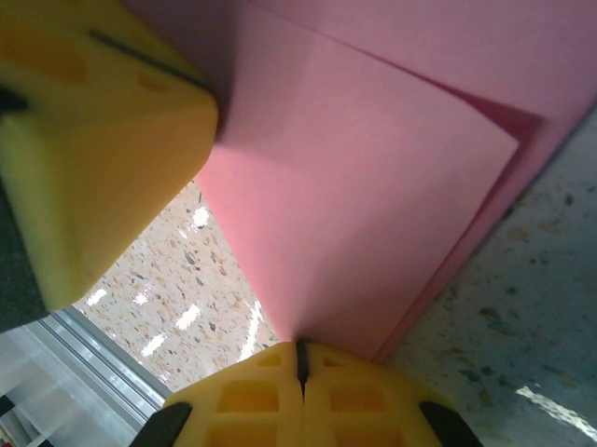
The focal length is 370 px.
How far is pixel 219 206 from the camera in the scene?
8.4cm

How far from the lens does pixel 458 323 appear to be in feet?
0.21

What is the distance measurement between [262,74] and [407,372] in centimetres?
6.6

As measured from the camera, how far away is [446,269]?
6.0 cm

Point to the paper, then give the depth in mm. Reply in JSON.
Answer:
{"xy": [373, 168], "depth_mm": 58}

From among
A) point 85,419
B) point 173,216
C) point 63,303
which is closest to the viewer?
point 63,303

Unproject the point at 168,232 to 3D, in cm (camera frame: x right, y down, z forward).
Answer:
(-3.7, 0.1, 10.2)

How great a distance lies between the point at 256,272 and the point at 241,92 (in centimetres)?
4.1

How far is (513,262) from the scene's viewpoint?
0.178 ft

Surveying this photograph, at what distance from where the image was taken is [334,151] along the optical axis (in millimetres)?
61

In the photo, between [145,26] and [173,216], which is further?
[173,216]

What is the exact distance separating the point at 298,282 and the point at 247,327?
3.1 cm

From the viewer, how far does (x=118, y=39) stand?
5.5 cm

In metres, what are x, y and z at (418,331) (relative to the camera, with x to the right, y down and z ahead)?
(0.023, 0.020, 0.070)

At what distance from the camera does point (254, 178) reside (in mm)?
74

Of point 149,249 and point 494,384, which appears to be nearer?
point 494,384

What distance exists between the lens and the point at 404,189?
0.187ft
